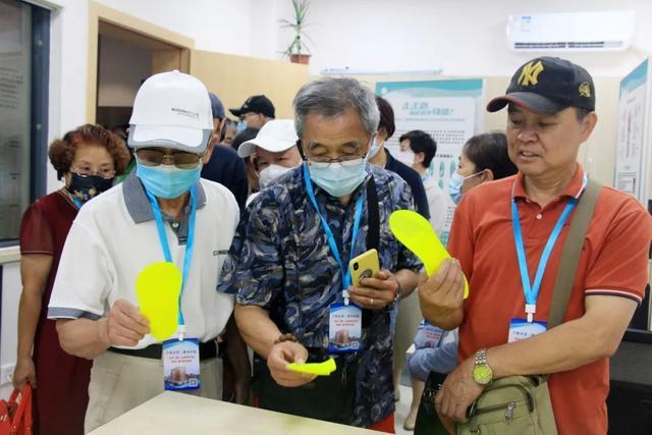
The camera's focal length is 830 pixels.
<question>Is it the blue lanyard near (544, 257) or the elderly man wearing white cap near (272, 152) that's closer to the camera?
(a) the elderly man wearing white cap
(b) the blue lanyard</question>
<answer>b</answer>
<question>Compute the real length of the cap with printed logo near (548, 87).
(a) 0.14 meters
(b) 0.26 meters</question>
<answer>b</answer>
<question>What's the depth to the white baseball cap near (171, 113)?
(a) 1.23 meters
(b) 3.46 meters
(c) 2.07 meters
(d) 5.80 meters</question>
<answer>c</answer>
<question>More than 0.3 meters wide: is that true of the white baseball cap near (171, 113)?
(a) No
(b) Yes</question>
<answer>a</answer>
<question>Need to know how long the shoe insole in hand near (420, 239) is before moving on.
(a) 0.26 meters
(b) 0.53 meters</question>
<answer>a</answer>
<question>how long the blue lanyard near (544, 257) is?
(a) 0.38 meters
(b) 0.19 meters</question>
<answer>a</answer>
